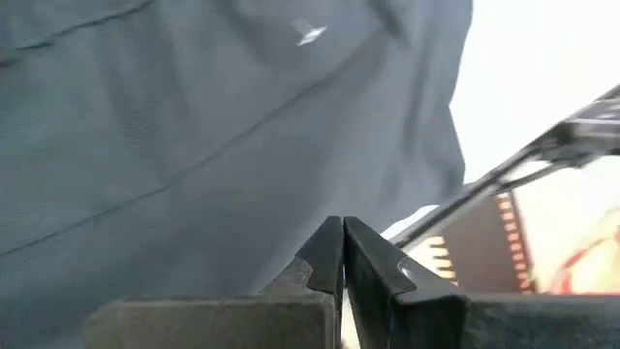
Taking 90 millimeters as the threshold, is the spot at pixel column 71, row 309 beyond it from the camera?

yes

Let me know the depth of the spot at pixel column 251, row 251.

It's about 184 millimeters away.

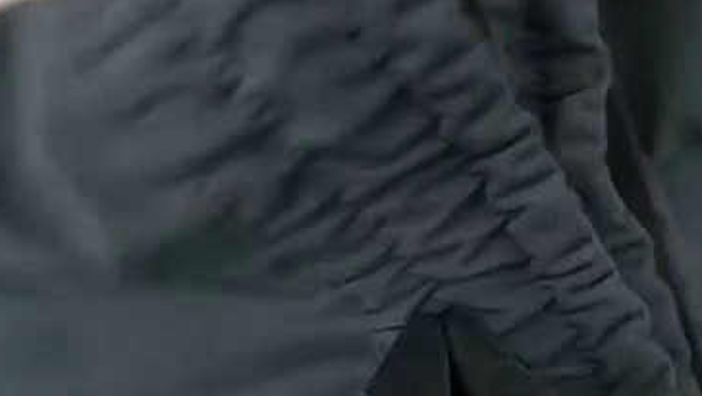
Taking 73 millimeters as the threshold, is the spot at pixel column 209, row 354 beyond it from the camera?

yes

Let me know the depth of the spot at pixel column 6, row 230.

It's about 149 millimeters away.

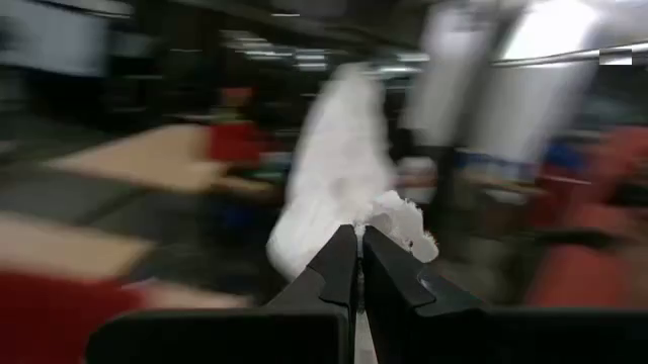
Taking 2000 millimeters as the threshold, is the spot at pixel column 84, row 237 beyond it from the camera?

no

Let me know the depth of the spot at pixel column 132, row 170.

It's about 1838 millimeters away.

